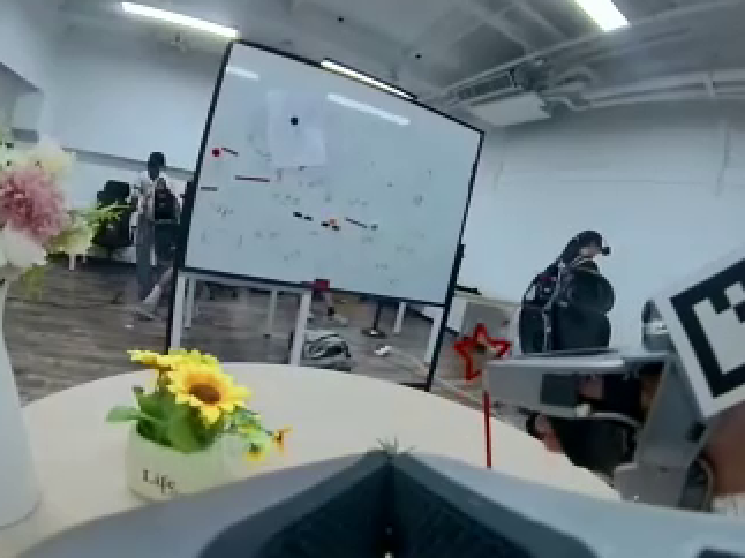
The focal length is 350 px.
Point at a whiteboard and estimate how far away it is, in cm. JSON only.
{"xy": [335, 181], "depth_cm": 133.7}
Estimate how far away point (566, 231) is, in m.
3.24
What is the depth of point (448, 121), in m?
1.50
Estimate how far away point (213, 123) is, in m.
1.11
